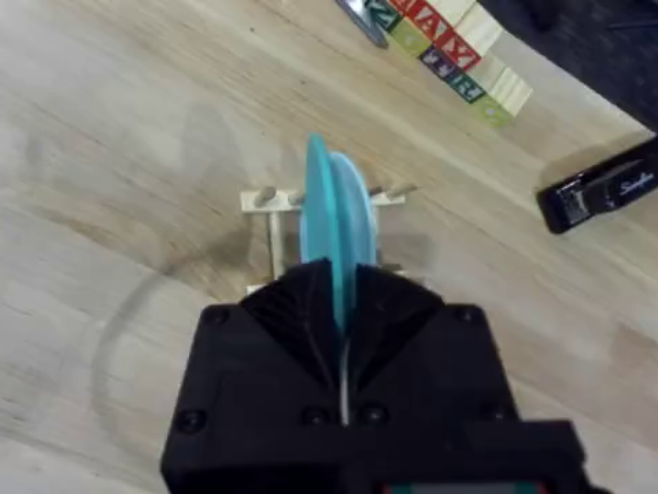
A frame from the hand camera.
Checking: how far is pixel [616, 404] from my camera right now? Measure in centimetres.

45.2

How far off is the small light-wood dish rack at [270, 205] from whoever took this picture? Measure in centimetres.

35.9

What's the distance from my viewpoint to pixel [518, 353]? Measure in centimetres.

42.7

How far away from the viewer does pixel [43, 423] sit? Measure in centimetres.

33.5

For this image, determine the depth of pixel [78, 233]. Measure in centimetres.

34.4

